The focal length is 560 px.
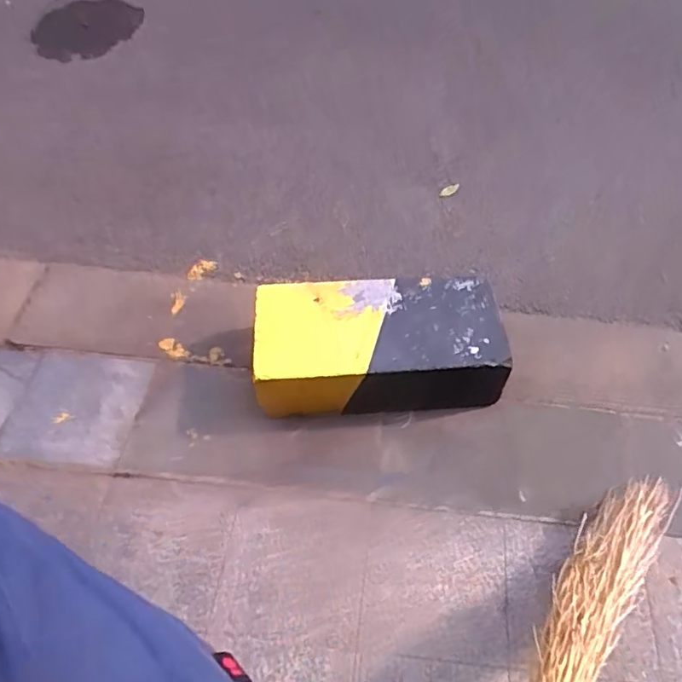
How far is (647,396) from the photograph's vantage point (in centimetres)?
142.0

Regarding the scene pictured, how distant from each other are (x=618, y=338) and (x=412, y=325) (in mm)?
632

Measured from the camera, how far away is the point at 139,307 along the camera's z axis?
1586mm

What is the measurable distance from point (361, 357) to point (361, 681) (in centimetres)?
64.2

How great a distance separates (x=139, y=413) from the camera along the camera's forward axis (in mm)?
1395

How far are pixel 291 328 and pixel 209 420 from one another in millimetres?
305

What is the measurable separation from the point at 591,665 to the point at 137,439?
3.427 ft

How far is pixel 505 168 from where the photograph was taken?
74.11 inches

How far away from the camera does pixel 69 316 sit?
1600 mm

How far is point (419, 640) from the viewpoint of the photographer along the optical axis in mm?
1098

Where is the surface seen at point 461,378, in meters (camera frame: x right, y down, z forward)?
(0.281, 0.088, 1.283)

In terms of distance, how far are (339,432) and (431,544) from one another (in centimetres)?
34.5

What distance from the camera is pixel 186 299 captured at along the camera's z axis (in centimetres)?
160.6

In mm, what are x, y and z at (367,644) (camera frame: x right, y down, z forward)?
(54, 598, 1093)

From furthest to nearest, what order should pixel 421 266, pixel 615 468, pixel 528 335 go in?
1. pixel 421 266
2. pixel 528 335
3. pixel 615 468

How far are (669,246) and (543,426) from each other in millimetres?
768

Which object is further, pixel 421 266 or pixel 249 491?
pixel 421 266

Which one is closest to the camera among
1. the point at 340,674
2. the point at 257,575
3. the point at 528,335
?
the point at 340,674

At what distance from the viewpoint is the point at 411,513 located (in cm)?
124.4

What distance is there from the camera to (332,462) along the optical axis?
133.5 centimetres

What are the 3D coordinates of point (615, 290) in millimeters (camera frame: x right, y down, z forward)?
(814, -150, 1607)

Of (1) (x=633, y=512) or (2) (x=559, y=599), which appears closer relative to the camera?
(2) (x=559, y=599)

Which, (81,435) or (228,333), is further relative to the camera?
(228,333)
